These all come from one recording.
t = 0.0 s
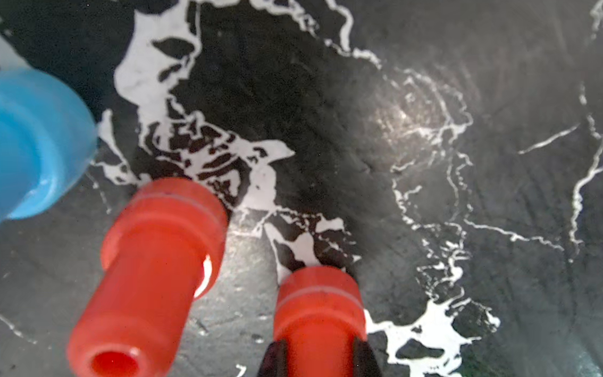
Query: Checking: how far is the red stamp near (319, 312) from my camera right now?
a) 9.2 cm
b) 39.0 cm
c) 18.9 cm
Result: a) 9.2 cm
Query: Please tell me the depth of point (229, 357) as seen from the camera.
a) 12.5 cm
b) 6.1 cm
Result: a) 12.5 cm
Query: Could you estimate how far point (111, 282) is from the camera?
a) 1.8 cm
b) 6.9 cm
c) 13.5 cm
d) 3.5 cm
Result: b) 6.9 cm
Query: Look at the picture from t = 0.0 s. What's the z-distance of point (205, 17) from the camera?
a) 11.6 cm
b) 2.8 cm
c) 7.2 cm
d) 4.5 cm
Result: c) 7.2 cm
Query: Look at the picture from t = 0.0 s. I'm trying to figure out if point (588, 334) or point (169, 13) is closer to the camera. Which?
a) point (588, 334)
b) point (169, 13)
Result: b) point (169, 13)
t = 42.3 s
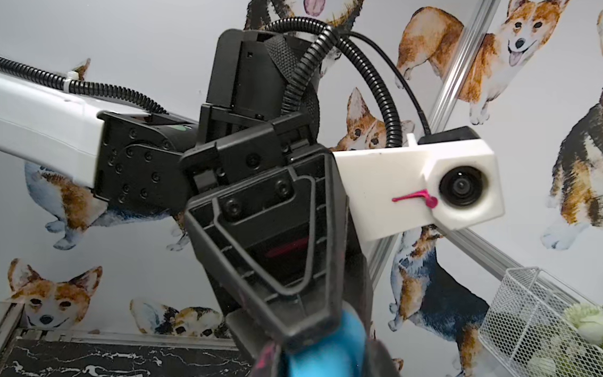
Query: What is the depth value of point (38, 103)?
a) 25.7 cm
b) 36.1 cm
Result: a) 25.7 cm
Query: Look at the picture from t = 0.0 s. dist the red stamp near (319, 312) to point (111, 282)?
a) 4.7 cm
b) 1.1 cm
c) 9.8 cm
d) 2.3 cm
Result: a) 4.7 cm
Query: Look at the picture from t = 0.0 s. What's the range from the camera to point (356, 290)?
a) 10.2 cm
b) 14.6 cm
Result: a) 10.2 cm
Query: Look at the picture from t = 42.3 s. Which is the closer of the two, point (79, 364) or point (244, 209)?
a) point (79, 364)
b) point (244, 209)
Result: b) point (244, 209)
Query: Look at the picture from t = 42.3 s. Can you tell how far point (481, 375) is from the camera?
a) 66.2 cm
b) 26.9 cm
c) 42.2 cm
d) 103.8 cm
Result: a) 66.2 cm
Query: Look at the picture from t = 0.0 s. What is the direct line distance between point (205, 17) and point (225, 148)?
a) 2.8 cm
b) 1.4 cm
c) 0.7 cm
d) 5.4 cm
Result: a) 2.8 cm
